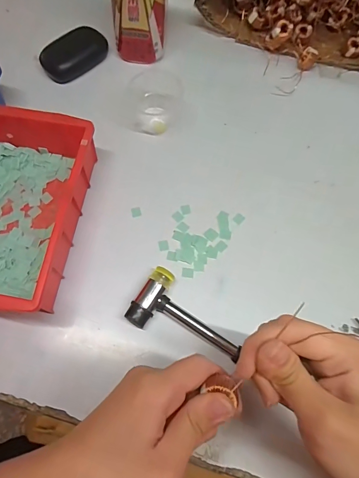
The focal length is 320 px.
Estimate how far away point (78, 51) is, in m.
0.424
